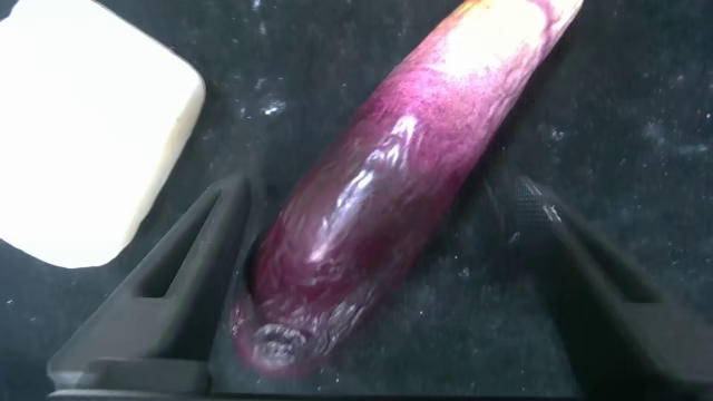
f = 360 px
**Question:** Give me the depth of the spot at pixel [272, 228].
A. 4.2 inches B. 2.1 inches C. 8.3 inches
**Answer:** A.

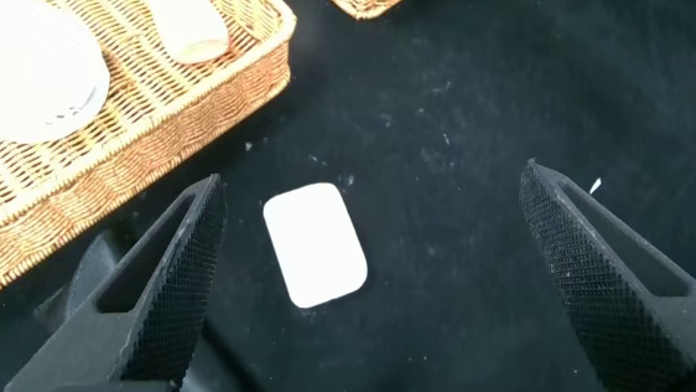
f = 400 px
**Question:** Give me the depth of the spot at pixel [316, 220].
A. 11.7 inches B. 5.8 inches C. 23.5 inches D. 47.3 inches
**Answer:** A.

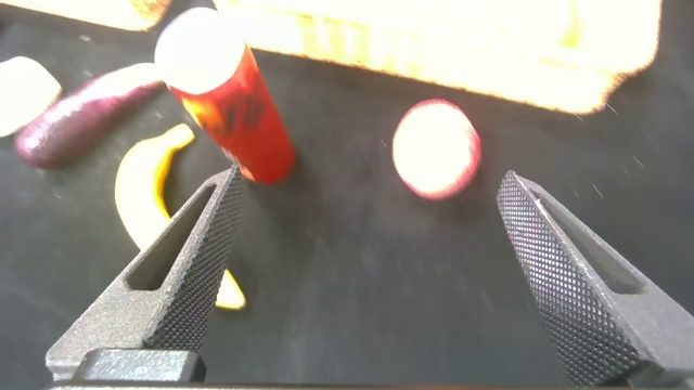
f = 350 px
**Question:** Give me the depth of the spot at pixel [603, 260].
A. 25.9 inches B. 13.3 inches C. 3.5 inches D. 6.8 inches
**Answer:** C.

